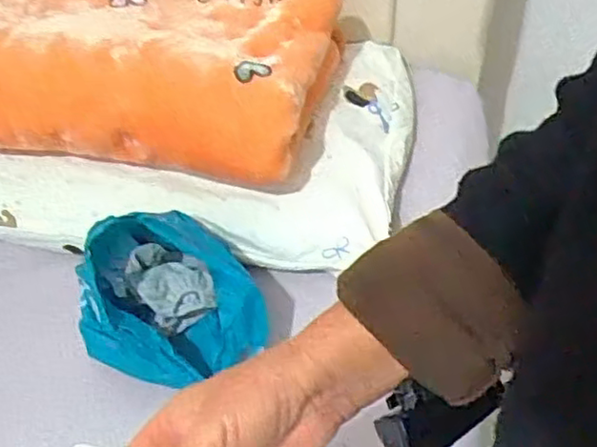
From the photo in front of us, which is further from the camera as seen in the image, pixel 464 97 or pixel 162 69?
pixel 464 97

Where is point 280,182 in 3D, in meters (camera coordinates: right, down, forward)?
(-0.021, -0.048, 0.795)

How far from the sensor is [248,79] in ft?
2.413

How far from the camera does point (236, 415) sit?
12.88 inches

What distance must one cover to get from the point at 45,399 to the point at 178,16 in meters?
0.508

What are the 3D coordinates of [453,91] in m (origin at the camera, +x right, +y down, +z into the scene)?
(0.240, -0.204, 1.051)

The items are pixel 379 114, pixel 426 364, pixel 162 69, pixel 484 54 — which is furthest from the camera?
pixel 484 54

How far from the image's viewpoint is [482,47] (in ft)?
3.354

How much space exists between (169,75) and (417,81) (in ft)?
1.420

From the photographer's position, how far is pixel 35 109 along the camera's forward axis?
74.8 cm

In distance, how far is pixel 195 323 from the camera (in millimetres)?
755

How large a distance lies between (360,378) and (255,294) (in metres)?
0.422

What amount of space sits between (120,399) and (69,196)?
0.868 ft

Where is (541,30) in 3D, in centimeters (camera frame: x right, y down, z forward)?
(38.4, -30.6, 107.3)

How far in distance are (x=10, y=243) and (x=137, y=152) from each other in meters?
0.210

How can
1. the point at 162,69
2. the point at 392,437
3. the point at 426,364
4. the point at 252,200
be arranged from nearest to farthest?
the point at 426,364
the point at 392,437
the point at 162,69
the point at 252,200

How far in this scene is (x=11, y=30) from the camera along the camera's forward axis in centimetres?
81.1

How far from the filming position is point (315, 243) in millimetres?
796

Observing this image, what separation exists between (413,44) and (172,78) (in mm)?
401

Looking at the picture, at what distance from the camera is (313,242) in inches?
31.36

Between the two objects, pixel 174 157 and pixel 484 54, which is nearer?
pixel 174 157

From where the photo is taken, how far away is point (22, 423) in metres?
0.858
